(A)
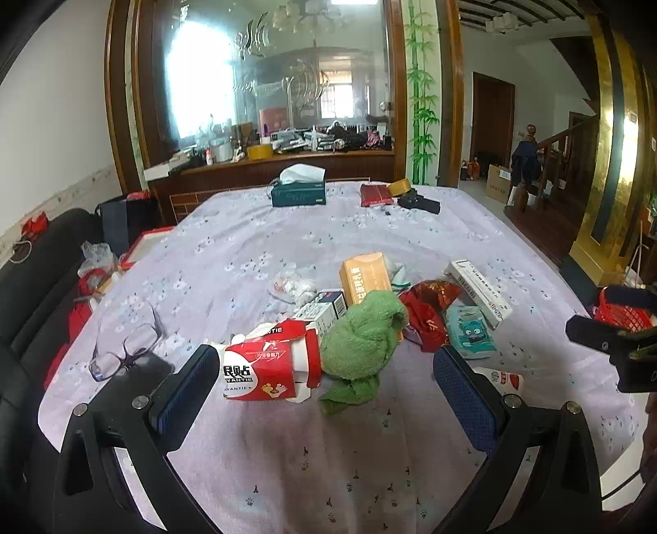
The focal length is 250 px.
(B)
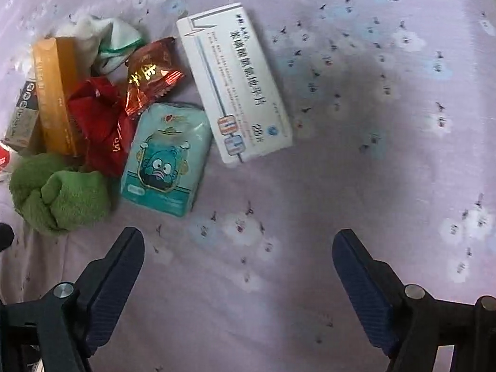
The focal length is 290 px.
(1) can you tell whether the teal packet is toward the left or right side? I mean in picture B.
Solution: left
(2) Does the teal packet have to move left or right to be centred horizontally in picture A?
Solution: left
